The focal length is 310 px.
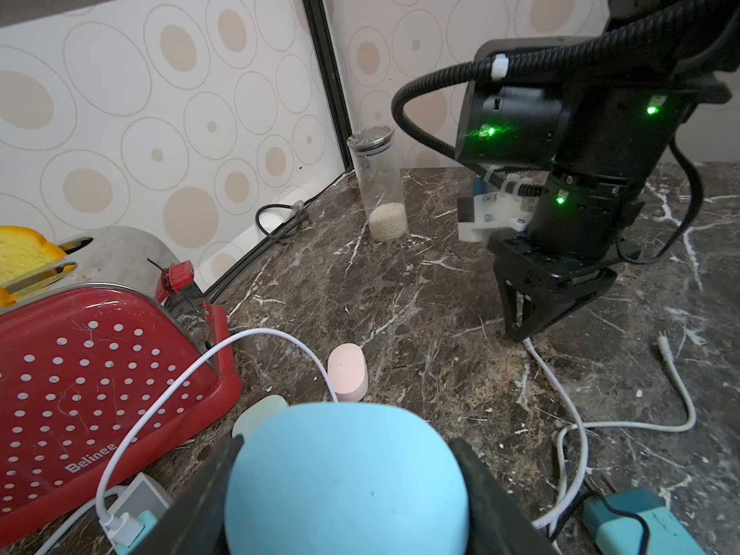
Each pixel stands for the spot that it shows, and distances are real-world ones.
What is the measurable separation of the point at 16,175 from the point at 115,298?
28.6 cm

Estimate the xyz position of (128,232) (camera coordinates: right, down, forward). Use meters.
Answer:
(-0.271, -0.047, 0.323)

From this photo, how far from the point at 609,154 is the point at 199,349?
1.208ft

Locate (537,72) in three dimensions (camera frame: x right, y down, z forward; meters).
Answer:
(0.100, -0.116, 0.198)

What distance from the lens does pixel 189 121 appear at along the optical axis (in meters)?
0.51

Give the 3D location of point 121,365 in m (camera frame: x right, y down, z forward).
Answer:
(-0.218, 0.072, 0.253)

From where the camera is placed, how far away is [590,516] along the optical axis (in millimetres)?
209

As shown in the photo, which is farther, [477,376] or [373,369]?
[373,369]

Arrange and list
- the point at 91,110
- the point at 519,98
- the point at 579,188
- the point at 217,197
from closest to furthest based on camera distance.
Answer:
1. the point at 519,98
2. the point at 579,188
3. the point at 91,110
4. the point at 217,197

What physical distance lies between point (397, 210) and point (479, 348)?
9.77 inches

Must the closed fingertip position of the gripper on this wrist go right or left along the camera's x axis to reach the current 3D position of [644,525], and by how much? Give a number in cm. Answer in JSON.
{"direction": "right", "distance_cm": 16.7}

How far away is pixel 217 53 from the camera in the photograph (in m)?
0.52

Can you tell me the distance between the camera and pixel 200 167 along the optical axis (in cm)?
54.2

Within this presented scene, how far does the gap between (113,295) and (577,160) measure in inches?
14.29

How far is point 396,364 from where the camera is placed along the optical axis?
345mm

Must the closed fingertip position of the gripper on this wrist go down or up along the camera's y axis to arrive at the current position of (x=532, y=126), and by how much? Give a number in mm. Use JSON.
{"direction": "up", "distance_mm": 140}

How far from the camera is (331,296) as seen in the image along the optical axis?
450mm

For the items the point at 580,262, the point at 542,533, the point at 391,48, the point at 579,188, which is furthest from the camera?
the point at 391,48

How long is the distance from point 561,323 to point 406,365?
16.3 cm

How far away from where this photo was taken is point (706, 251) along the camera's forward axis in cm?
36.9

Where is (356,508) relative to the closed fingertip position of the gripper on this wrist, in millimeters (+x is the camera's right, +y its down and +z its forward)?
(6, -1, -23)

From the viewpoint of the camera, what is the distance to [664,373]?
285 millimetres

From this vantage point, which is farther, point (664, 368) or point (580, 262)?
point (664, 368)

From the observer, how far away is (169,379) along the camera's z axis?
11.08 inches

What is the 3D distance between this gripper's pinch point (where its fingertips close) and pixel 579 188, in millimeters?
227

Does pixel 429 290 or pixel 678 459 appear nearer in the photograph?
pixel 678 459

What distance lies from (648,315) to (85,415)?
1.745 ft
